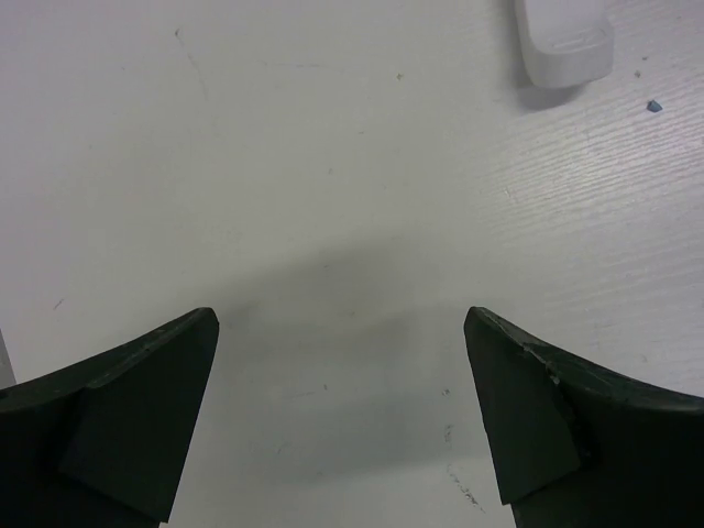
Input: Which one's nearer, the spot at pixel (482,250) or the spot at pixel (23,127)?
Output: The spot at pixel (482,250).
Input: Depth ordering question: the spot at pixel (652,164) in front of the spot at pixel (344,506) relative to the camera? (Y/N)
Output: Y.
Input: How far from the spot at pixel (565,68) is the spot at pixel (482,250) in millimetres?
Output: About 80 mm.
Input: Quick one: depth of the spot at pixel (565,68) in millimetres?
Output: About 167 mm.
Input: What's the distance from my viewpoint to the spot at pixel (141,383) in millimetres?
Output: About 98 mm.
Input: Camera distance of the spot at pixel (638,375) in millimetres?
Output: About 185 mm.
